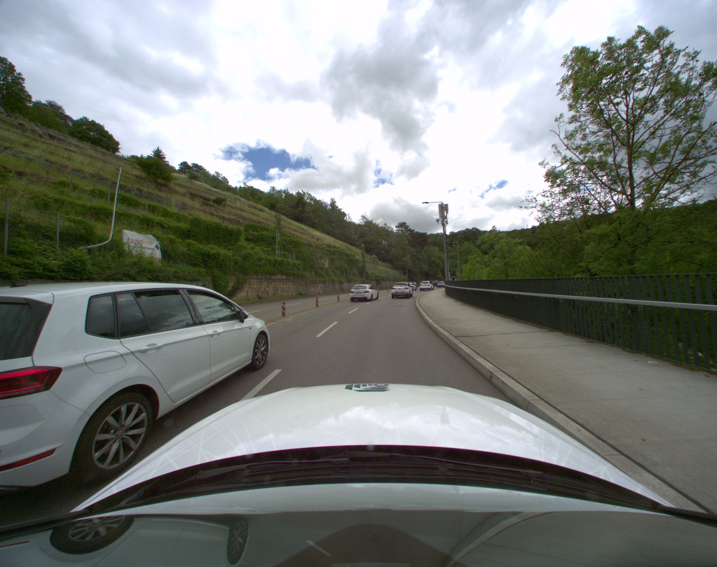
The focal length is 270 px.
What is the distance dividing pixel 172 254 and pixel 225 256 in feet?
12.8

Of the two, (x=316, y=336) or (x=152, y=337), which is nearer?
(x=152, y=337)

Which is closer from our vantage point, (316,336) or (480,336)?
(480,336)

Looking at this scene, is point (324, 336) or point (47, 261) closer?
point (324, 336)

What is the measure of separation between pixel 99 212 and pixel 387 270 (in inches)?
2445

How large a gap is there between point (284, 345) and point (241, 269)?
17808 millimetres

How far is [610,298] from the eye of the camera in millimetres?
4857

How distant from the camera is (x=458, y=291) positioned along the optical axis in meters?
17.1

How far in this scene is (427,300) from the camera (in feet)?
61.3

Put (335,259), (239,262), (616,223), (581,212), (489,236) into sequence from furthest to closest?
(335,259) > (239,262) > (489,236) > (581,212) > (616,223)

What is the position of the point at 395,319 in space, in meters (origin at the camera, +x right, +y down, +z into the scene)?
(1.38, 1.55, 11.32)

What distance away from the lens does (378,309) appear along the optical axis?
15425 mm

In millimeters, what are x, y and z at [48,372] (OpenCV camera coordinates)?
(-2037, 579, 1734)

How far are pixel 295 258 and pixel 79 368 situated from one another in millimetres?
33262

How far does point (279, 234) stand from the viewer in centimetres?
2807

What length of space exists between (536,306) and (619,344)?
8.63 feet

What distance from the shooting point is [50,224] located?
39.1ft

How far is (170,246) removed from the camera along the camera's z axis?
52.8 feet

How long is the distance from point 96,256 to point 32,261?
88.3 inches

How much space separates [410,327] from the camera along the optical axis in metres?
9.17

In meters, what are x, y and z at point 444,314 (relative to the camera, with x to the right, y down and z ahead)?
(3.31, 1.31, 11.02)

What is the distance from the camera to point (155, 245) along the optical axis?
15.2 m

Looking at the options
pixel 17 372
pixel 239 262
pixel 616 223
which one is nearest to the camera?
pixel 17 372
